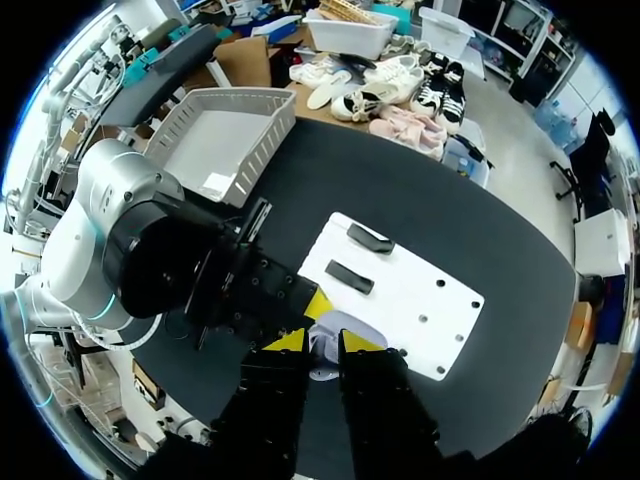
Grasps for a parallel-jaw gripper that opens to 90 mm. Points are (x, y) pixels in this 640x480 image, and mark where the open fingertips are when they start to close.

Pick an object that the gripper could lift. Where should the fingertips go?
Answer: [[341, 290], [355, 264]]

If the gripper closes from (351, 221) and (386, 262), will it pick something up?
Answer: Yes

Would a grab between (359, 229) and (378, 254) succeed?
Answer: No

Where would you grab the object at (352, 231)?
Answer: [[362, 254], [375, 229]]

